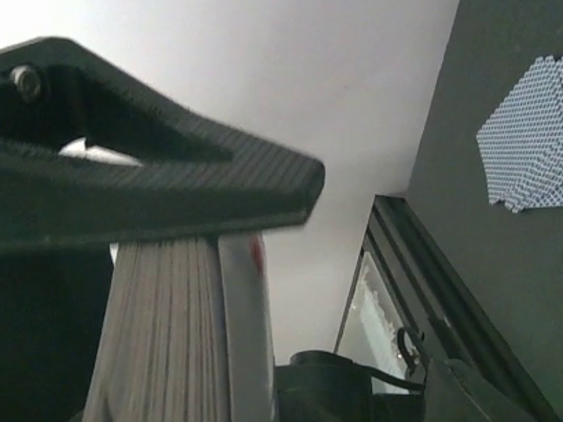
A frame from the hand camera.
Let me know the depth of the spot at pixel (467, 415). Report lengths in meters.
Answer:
0.071 meters
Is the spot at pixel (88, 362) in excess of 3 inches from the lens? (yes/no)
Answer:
Yes
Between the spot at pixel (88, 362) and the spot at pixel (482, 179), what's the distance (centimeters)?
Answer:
32.9 centimeters
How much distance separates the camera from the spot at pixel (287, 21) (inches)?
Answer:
20.9 inches
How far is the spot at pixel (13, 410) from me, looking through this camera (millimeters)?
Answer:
120 millimeters
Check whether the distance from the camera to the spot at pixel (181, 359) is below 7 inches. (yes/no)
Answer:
Yes
